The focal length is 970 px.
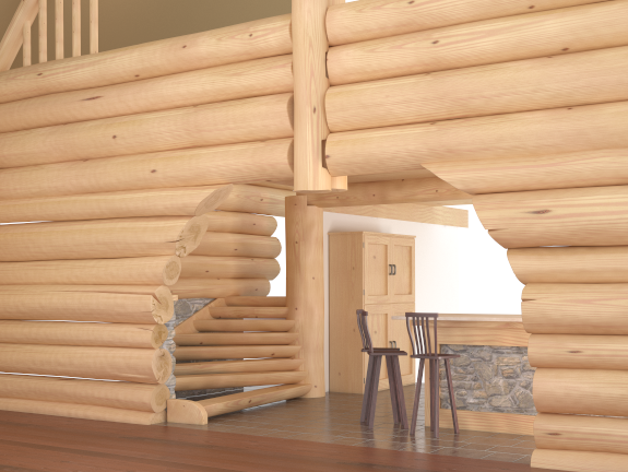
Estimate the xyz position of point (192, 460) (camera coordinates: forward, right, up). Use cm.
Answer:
(882, -112, -208)

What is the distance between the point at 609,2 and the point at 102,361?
6717 millimetres

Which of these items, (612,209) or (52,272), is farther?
(52,272)

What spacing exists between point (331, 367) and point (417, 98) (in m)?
6.13

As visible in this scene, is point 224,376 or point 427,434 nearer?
point 427,434

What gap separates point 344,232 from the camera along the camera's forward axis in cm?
1460

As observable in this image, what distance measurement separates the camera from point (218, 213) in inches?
568

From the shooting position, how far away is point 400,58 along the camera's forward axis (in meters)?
9.72

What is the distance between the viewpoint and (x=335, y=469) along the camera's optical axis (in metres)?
8.49

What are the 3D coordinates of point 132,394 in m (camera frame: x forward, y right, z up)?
(11.22, -2.13, -1.87)

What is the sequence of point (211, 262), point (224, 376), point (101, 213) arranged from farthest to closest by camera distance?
point (211, 262) → point (224, 376) → point (101, 213)

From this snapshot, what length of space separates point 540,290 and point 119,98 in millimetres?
5525

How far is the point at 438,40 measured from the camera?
31.2 ft

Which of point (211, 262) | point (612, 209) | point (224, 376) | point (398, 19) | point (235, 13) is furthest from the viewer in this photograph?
point (235, 13)

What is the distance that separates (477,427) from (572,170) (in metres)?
3.41

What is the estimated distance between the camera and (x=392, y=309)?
15220 millimetres

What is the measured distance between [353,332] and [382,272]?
3.76 feet

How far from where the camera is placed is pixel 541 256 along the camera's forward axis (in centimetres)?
896

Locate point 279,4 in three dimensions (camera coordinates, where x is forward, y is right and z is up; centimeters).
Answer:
(1654, -60, 387)

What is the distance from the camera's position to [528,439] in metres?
10.2

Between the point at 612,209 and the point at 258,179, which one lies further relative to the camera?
the point at 258,179

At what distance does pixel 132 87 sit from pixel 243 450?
4629mm

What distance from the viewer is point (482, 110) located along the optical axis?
9301 mm
